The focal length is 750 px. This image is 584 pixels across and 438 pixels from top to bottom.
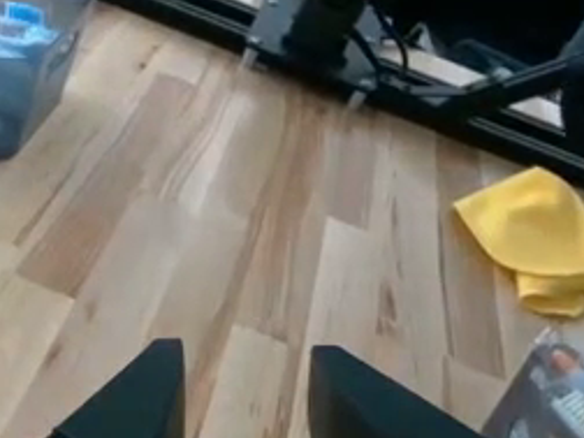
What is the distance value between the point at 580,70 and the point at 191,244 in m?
0.407

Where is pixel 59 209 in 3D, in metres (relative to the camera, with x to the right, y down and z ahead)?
(-0.149, -0.006, 0.464)

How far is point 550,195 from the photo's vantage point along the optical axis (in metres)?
0.631

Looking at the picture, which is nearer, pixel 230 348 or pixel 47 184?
pixel 230 348

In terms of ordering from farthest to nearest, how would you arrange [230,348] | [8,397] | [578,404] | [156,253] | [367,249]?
[367,249], [156,253], [230,348], [578,404], [8,397]

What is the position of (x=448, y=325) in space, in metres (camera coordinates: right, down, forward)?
(0.103, 0.073, 0.525)

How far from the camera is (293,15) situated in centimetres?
78.4

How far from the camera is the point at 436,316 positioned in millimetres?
527

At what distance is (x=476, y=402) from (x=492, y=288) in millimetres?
125

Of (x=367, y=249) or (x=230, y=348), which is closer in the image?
(x=230, y=348)

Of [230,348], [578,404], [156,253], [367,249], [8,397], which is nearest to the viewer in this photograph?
[8,397]

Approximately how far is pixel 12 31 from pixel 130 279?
0.605 feet

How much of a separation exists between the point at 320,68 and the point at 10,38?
333 millimetres

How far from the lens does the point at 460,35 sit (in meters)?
2.186

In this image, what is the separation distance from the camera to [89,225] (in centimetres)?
46.4

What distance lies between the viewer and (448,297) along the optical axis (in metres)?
0.549

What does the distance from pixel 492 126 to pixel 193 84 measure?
298 millimetres

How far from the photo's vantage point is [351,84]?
72.6 cm

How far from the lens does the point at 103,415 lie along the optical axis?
78mm

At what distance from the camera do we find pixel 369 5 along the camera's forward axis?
2.403 ft

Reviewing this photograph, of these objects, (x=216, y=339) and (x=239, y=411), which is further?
(x=216, y=339)

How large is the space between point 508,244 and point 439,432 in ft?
1.795

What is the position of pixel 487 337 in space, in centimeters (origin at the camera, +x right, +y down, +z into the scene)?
(13.0, 8.1, 53.0)
